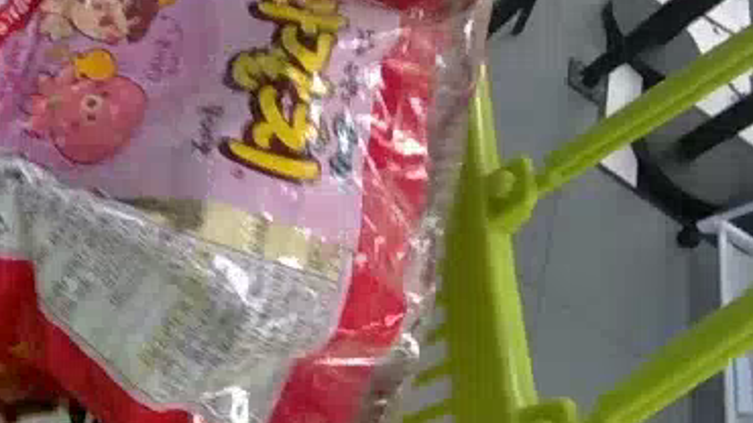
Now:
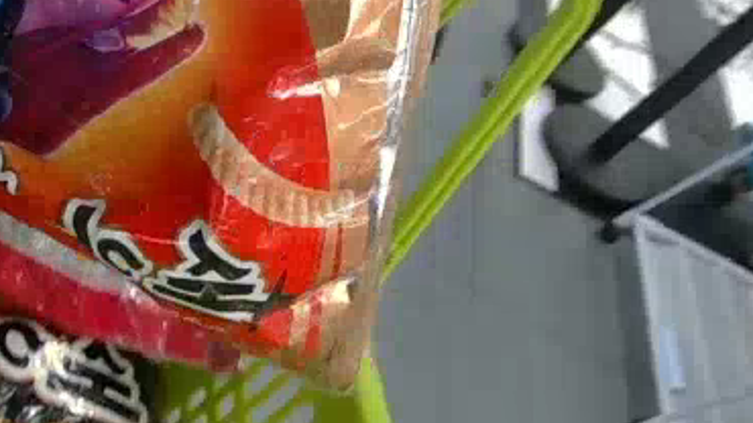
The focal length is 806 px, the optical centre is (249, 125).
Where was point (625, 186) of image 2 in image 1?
[712, 186]
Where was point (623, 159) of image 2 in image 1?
[713, 158]
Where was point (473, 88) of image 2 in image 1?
[558, 67]
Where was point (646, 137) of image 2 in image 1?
[741, 137]
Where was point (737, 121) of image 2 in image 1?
out of view
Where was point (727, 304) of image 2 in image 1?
out of view
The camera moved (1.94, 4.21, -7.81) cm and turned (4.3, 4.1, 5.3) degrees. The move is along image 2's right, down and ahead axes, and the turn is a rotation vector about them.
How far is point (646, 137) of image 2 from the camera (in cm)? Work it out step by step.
Same point in image 1: (741, 137)
Lens distortion: small
With the camera's turn undone = (741, 137) rotated by (-4.3, -4.1, -5.3) degrees = (668, 155)
Shift in x = 668 − 646 = 22 px
Pixels from centre = 668 − 249 = 419 px
Depth = (focal length × move right − pixels from centre × move ahead) / shift = (806 × 1.94 − 419 × (-7.81)) / 22 = (1563.64 − (-3272.39)) / 22 = 4836.03 / 22 = 219.8 cm
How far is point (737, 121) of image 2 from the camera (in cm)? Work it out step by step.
Same point in image 1: out of view, so can't triangulate
Estimated depth ≈ 256.3 cm
